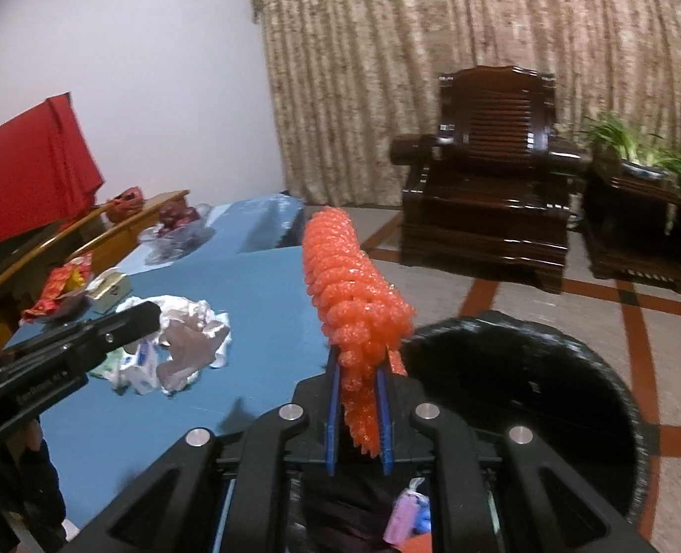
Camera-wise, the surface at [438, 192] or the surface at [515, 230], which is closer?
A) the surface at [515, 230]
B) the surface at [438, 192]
A
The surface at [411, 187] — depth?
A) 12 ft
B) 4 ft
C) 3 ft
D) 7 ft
B
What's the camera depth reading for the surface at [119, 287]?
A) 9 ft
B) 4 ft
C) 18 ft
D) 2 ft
D
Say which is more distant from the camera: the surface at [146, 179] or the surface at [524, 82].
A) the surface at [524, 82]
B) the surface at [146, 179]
B
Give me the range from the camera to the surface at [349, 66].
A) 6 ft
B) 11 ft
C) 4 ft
A
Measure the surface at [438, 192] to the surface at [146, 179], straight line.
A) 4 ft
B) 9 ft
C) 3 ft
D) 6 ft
D
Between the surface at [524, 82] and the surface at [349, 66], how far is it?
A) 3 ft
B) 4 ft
B
